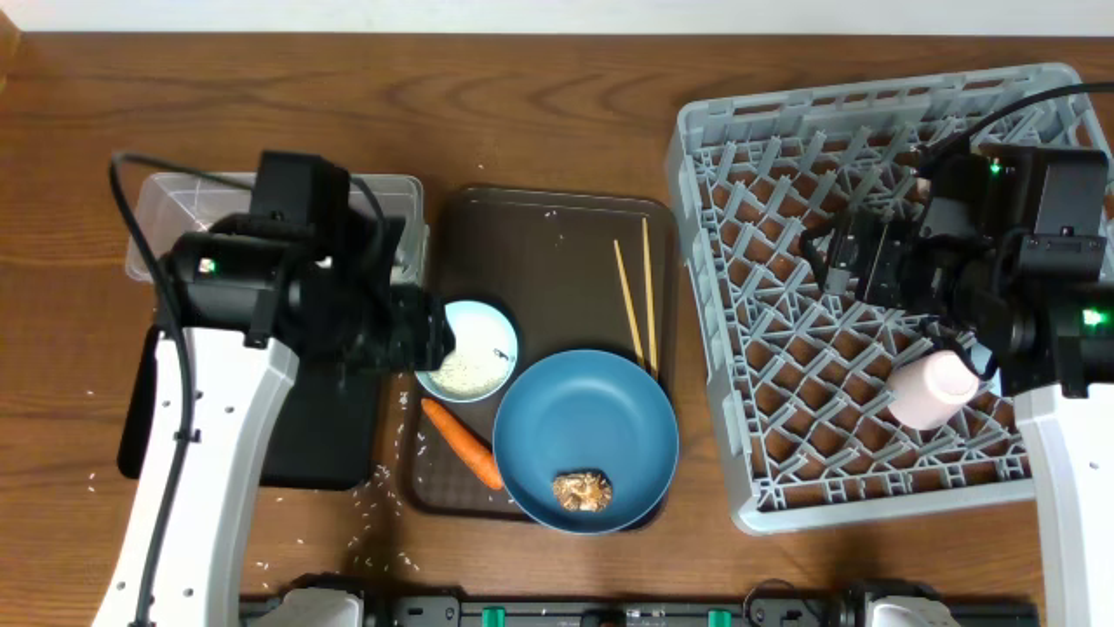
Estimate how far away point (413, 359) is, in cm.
60.1
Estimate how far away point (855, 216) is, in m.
0.595
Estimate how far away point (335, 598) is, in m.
0.665
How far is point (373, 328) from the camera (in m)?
0.592
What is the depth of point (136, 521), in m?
0.406
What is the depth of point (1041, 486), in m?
0.446
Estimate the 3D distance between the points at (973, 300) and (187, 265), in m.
0.489
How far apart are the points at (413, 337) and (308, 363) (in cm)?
9.5
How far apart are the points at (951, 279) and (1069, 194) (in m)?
0.096
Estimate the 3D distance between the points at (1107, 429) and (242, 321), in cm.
46.4
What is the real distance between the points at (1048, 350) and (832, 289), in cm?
19.8
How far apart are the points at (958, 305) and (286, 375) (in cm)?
43.8
